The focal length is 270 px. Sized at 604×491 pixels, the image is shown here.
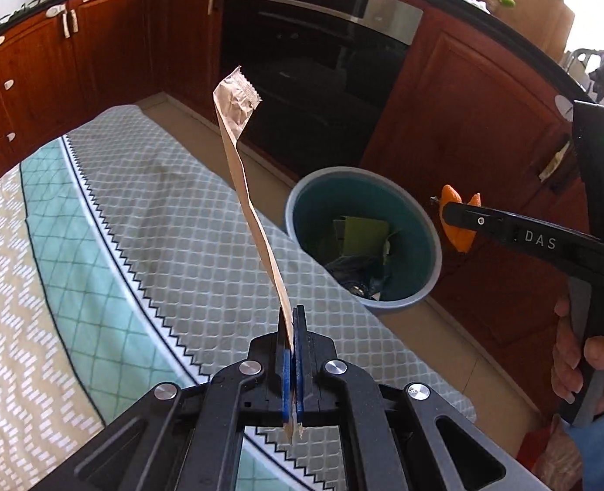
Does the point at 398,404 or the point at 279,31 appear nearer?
the point at 398,404

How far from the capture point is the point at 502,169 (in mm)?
410

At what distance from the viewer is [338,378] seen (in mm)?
72

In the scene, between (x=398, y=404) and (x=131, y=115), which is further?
(x=131, y=115)

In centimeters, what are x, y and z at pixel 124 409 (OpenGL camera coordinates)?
(-12.7, -12.0, -13.5)

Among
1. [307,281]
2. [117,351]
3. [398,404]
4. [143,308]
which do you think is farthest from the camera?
[307,281]

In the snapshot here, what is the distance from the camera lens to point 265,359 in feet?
0.276

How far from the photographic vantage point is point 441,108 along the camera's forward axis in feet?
1.413

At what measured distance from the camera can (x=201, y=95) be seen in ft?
3.022

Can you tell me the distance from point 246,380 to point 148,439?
0.035m

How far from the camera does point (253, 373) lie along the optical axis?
7.4cm

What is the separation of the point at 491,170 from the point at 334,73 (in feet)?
1.354

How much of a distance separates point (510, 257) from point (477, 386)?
1.662 ft

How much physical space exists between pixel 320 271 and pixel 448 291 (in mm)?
620

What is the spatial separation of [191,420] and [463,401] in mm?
267

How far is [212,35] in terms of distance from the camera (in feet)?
2.186

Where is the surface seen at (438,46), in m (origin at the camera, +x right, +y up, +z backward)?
(0.260, 0.368, -0.345)

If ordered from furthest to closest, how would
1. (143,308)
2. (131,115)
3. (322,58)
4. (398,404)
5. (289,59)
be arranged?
(289,59) → (322,58) → (131,115) → (143,308) → (398,404)

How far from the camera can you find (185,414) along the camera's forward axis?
0.196 feet

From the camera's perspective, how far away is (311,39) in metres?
0.505

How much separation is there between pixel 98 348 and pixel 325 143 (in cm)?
69.1

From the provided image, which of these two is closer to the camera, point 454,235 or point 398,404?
point 398,404

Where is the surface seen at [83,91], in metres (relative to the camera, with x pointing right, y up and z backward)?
(-0.942, 0.684, -0.722)
